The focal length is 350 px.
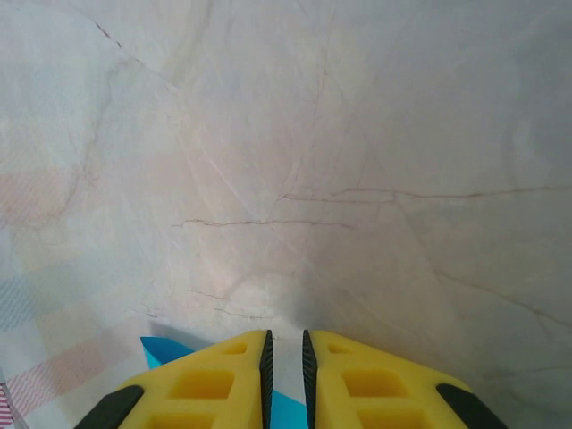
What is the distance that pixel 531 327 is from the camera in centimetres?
6.2

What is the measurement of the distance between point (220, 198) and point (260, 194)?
17 mm

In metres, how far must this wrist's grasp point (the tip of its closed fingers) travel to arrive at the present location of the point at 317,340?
0.015

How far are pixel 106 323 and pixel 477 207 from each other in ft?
0.654

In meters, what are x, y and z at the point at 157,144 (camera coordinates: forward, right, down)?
(0.119, -0.042, -0.024)

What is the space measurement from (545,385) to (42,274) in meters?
0.295

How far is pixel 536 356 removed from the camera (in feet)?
0.204

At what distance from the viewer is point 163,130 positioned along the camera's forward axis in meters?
0.114

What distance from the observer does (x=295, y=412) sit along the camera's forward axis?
0.106 meters

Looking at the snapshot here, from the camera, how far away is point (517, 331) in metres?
0.063

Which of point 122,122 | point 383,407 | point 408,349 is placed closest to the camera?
point 383,407

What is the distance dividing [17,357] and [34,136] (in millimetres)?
363

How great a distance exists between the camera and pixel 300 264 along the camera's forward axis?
92mm

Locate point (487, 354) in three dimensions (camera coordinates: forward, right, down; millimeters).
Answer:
(68, 40, 27)

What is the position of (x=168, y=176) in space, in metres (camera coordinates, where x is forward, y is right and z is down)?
(0.119, -0.039, -0.013)

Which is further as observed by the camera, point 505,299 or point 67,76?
point 67,76

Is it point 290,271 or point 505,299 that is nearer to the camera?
point 505,299

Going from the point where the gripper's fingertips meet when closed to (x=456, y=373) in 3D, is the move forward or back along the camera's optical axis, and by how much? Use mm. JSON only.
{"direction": "back", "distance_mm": 20}

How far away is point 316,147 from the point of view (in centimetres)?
8.0

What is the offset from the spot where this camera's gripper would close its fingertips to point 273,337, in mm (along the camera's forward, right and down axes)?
(14, -4, 2)

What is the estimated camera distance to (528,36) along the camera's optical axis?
0.169 ft

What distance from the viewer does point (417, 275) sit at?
0.073m

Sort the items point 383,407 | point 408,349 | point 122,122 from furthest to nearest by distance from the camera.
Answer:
1. point 122,122
2. point 408,349
3. point 383,407

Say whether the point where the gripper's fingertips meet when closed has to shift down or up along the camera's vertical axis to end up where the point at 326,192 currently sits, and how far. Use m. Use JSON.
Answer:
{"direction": "up", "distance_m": 0.040}

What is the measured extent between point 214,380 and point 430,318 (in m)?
0.046

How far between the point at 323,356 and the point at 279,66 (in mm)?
65

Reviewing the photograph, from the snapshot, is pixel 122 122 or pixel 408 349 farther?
pixel 122 122
